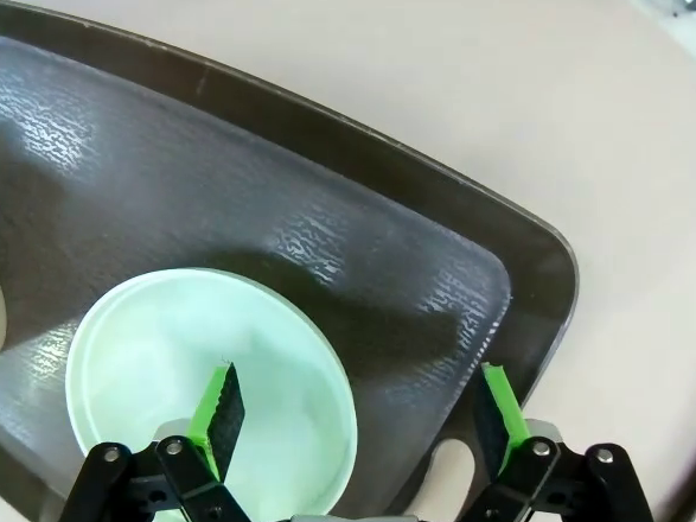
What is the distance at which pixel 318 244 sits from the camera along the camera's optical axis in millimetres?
187

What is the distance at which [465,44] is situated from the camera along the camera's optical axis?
0.180 m

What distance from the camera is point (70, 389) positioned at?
0.139m

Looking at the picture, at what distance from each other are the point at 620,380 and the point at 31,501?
363mm

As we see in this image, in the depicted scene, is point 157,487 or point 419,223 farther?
point 419,223

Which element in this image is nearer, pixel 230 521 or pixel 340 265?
pixel 230 521

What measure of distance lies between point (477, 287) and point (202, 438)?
0.436 feet

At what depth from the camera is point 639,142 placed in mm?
181

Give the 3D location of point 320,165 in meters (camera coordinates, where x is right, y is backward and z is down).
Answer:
(-0.012, -0.184, -0.042)

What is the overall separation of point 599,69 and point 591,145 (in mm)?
43

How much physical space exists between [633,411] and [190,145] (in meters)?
0.269

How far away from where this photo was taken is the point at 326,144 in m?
0.170

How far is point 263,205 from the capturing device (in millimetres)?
187

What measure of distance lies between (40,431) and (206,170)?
190mm

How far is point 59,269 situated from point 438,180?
19.2 centimetres

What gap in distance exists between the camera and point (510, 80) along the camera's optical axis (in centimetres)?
18.1

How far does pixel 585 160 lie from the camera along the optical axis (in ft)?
0.600

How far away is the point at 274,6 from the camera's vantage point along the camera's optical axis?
0.594ft

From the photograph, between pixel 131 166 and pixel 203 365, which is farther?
pixel 131 166

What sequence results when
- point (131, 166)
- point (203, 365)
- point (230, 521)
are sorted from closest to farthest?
1. point (230, 521)
2. point (203, 365)
3. point (131, 166)

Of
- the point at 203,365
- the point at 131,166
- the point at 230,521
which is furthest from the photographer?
the point at 131,166

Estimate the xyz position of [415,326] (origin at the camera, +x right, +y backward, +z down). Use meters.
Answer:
(0.030, -0.189, 0.029)

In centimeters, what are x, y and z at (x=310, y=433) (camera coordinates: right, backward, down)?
(-1.5, -15.4, 6.5)
